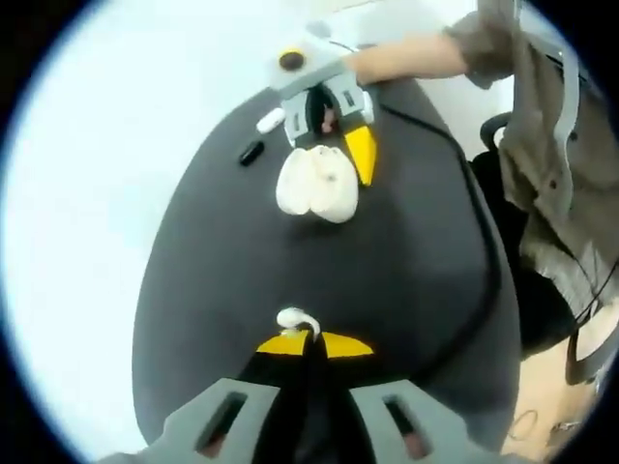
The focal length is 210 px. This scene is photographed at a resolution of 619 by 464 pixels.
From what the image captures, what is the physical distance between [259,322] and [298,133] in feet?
0.57

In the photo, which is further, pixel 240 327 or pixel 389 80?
pixel 389 80

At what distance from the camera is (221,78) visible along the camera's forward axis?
20.49 inches

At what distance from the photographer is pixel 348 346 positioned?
0.290ft

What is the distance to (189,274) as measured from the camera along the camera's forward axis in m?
0.25

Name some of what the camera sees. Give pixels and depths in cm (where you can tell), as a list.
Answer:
- small white earphone [295, 318]: 12.0 cm
- black table [406, 280]: 11.3 cm
- open white charging case [317, 186]: 13.4 cm
- cable [474, 193]
- office chair [490, 128]

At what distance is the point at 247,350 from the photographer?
5.78 inches

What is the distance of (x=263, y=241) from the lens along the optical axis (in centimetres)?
19.2

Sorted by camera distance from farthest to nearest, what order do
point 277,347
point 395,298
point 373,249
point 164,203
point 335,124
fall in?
1. point 164,203
2. point 335,124
3. point 373,249
4. point 395,298
5. point 277,347

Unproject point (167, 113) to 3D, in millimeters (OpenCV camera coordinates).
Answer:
(-531, -446, 486)

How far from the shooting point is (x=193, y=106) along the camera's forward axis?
0.58 m

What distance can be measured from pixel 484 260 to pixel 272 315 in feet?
0.51

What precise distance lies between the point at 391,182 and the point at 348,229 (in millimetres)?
51

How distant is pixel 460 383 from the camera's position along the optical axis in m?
0.07

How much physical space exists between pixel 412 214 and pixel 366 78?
0.768 ft

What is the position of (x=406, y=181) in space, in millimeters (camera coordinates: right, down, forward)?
(70, -43, 142)

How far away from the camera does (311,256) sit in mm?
156

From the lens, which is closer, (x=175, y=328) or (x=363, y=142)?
(x=363, y=142)
